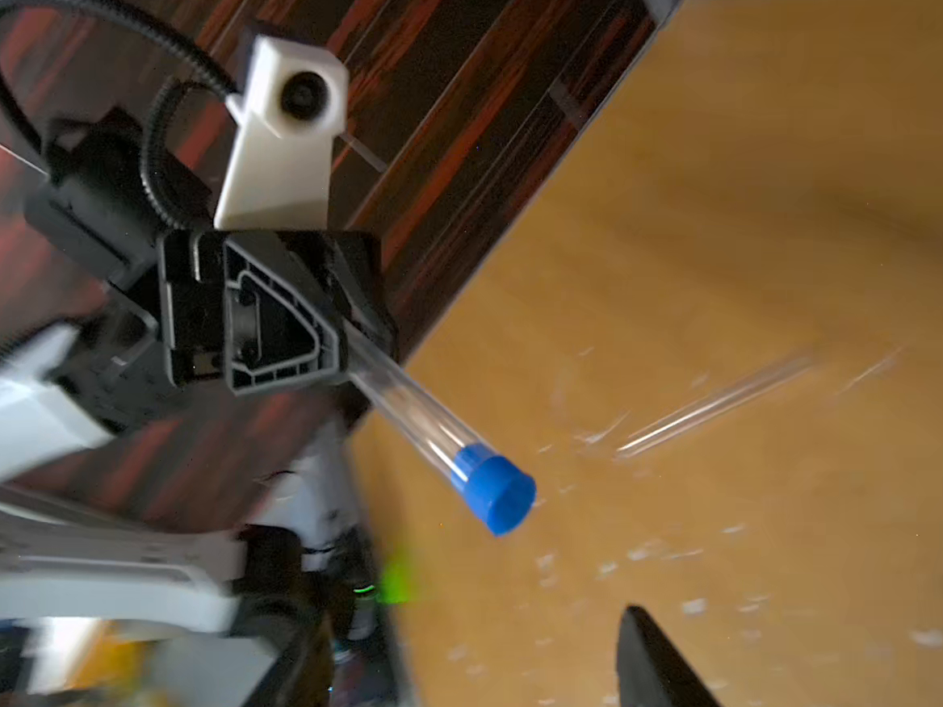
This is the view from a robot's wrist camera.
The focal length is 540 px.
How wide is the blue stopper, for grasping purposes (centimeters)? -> 1.5 centimetres
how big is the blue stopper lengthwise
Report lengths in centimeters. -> 2.3 centimetres
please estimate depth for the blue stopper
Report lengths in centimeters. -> 13.9 centimetres
